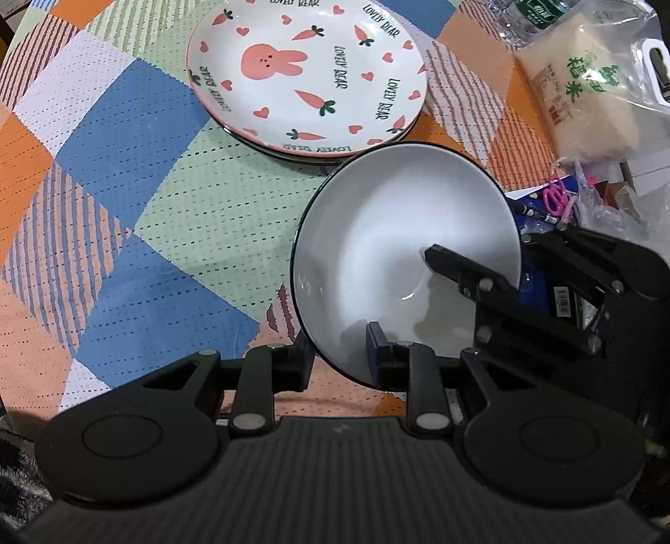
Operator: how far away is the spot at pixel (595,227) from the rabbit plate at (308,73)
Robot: 35.2 cm
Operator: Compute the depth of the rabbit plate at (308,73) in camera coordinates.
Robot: 22.9 cm
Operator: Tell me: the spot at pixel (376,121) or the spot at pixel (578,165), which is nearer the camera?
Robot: The spot at pixel (376,121)
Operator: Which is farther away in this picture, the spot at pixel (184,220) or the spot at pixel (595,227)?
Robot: The spot at pixel (595,227)
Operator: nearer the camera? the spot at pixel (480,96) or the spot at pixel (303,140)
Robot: The spot at pixel (303,140)
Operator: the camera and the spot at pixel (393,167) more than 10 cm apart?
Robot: Yep
